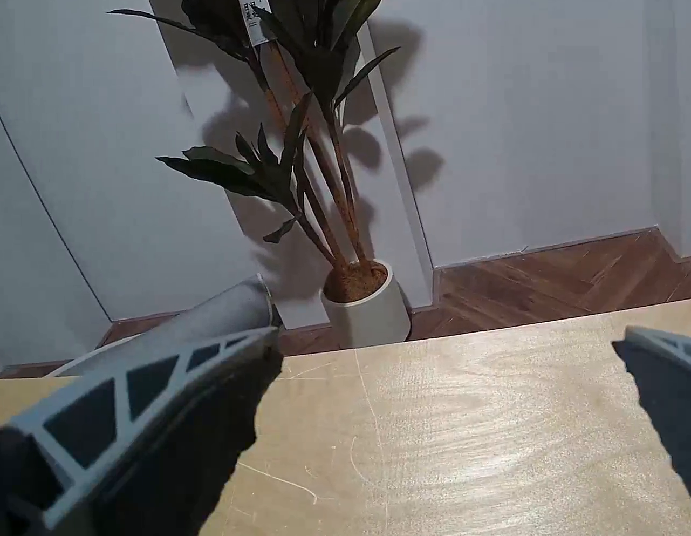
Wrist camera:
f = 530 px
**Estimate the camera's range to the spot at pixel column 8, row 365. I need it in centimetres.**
I'd estimate 221.5 centimetres.

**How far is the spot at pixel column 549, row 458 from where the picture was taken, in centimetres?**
About 32.7 centimetres.

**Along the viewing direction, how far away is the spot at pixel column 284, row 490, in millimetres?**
Close to 381 millimetres.

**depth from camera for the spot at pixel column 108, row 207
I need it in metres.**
1.905 metres from the camera.

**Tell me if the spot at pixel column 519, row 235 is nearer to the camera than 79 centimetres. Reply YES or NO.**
NO.

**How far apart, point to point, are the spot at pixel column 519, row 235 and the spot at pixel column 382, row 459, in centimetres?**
About 148.1 centimetres.

